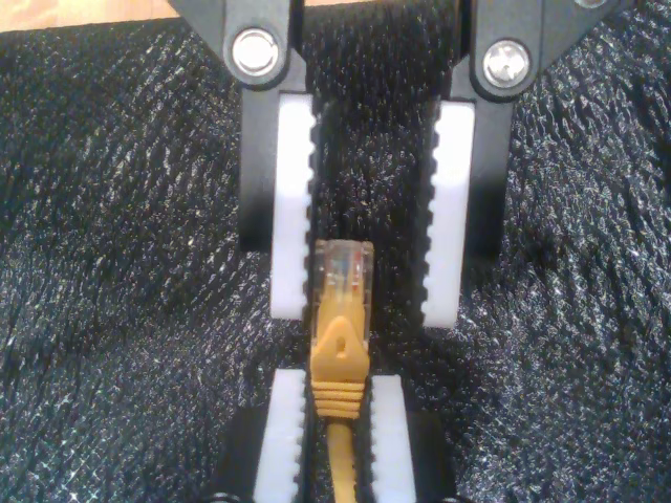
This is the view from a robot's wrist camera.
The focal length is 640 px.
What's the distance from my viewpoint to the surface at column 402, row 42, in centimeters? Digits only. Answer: 40.7
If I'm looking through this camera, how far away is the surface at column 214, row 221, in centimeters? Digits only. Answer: 39.7
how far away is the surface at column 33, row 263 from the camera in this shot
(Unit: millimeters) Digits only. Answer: 403
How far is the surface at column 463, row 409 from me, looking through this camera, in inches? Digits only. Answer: 14.4
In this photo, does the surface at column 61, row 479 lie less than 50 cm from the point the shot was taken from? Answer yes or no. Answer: Yes.
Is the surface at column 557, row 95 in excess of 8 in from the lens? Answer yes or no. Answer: Yes.
